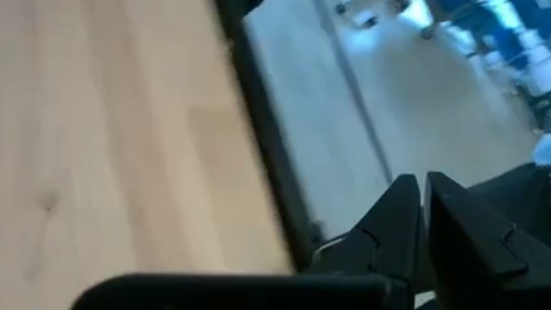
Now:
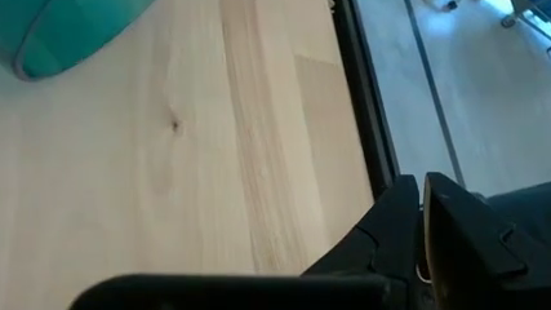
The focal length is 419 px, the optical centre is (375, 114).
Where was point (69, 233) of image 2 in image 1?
out of view
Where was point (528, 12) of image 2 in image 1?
[445, 23]
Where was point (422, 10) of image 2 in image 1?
[343, 29]
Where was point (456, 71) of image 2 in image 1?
[381, 85]
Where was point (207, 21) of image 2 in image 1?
[82, 86]
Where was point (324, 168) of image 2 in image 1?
[224, 218]
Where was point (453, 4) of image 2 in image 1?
[373, 20]
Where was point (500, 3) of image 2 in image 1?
[416, 16]
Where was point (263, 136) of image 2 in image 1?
[154, 196]
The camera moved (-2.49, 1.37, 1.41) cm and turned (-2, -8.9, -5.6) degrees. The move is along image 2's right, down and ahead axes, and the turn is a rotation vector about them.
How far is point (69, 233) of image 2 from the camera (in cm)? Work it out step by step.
Match in image 1: out of view, so can't triangulate
Depth ≈ 14.0 cm
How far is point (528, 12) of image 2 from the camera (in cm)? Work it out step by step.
Match in image 1: (445, 23)
Lens distortion: small
Without the rotation = (445, 23) rotated by (2, 8.9, 5.6) degrees = (525, 14)
Disparity in x = 525 − 528 = -3 px, too small to triangulate
Depth ≈ 320.1 cm
